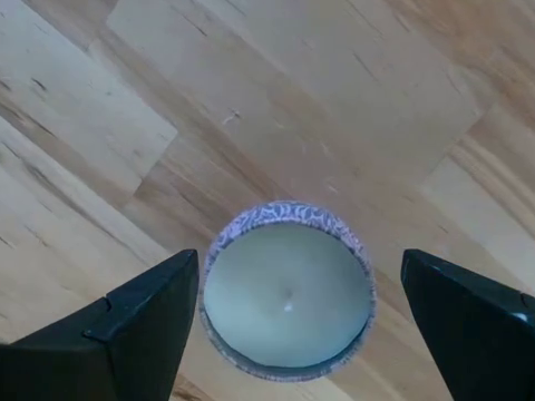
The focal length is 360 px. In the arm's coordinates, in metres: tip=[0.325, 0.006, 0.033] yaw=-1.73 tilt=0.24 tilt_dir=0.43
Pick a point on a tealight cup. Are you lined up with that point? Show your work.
Tealight cup: at (289, 293)
Where the gripper would land: (308, 261)
Gap right in the image ≈ -0.005 m
Gap up in the image ≈ -0.010 m
Image right, in the arm's axes = (cos(yaw), sin(yaw)) = (cos(-1.73), sin(-1.73)) = (-0.159, -0.987)
Image up, in the arm's axes = (-sin(yaw), cos(yaw)) = (0.987, -0.159)
Move = gap right * image right + gap up * image up = -0.005 * (-0.159, -0.987) + (-0.010) * (0.987, -0.159) = (-0.009, 0.007) m
New position = tip + move = (0.325, 0.006) + (-0.009, 0.007) = (0.316, 0.013) m
Distance to move = sqrt((-0.009)^2 + 0.007^2) = 0.011 m
Lined up (within 0.02 m)? 0.011 < 0.02, so yes
